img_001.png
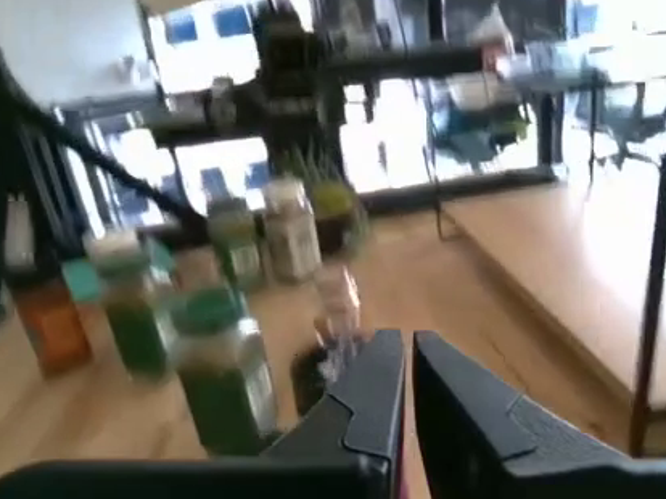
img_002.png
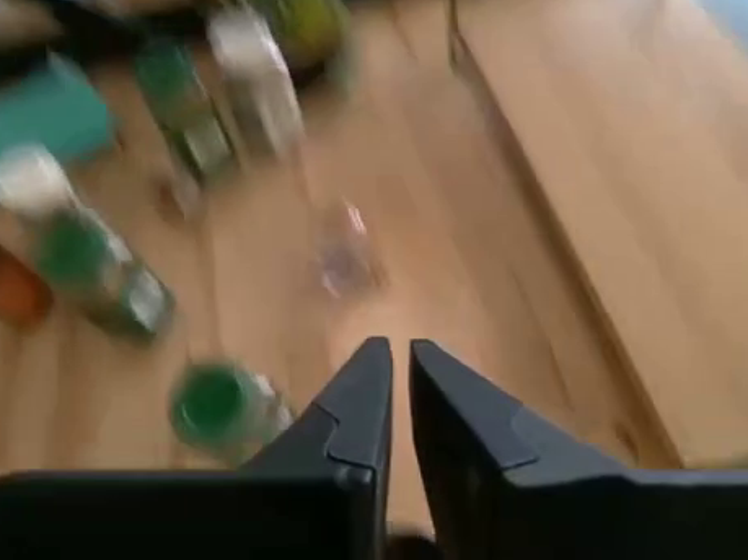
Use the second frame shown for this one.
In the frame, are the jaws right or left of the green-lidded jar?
right
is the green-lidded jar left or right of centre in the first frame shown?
left
